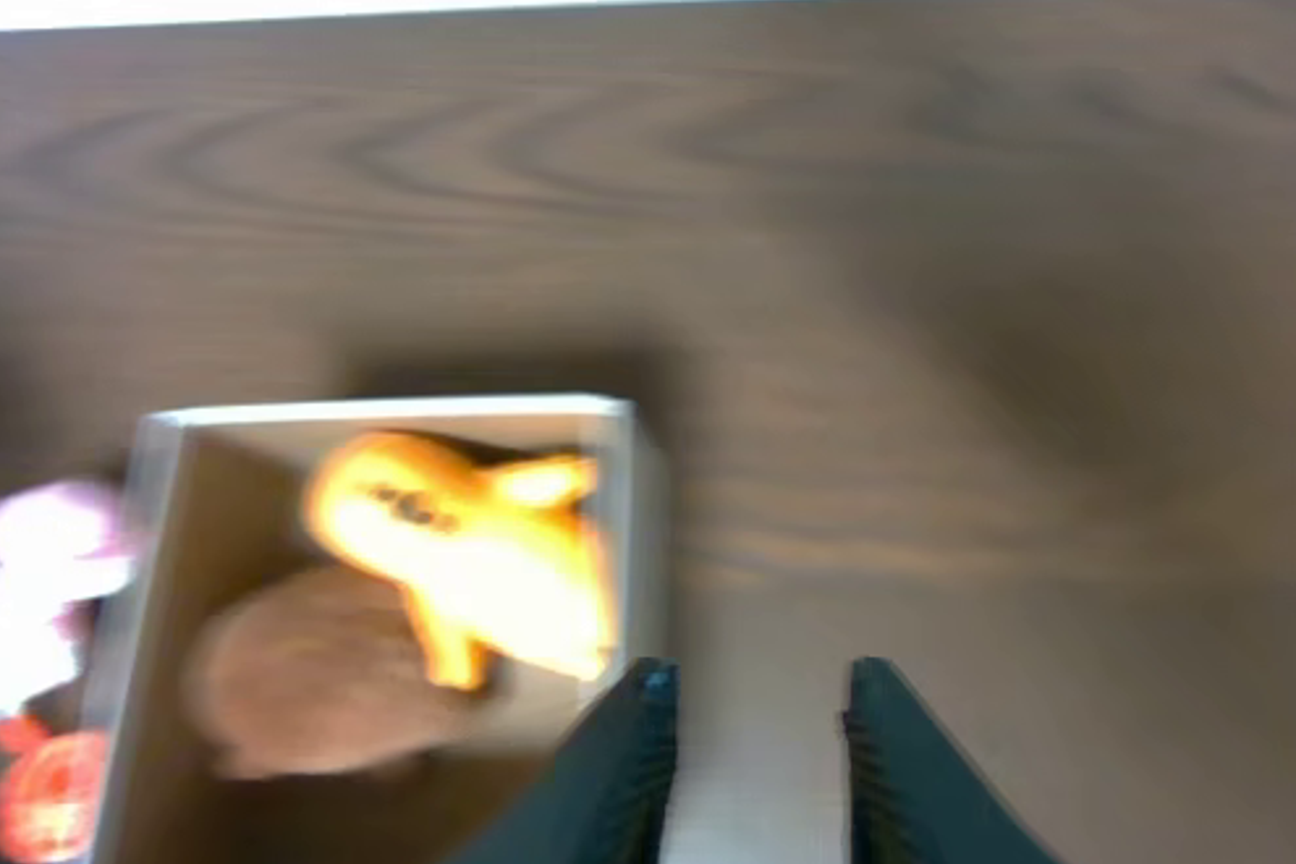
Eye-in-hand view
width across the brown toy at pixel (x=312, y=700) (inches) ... 3.7
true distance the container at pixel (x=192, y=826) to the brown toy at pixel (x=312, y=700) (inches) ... 3.3
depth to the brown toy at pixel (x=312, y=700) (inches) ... 12.8
